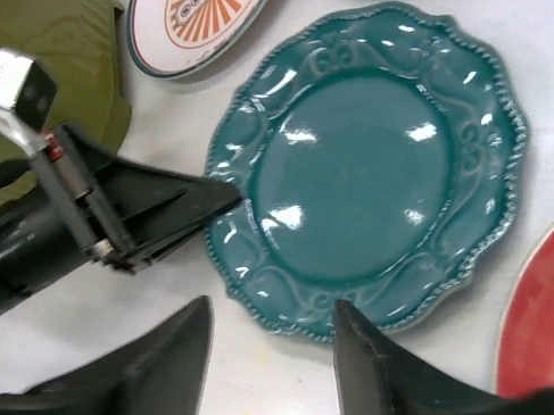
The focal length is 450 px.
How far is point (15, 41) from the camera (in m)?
0.34
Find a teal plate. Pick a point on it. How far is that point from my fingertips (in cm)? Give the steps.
Where the fingertips would meet: at (271, 310), depth ≈ 14.9 cm
Teal plate: at (372, 142), depth ≈ 26.9 cm
Forward = object depth - fingertip depth = 26.9 - 14.9 = 12.0 cm
Right of the fingertips ≈ 5.6 cm
Down from the fingertips ≈ -8.8 cm
Total distance = √(forward² + right² + down²) = √(12.0² + 5.6² + (-8.8)²) = 15.9 cm
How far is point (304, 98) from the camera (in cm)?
29.7
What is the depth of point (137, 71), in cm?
45.2
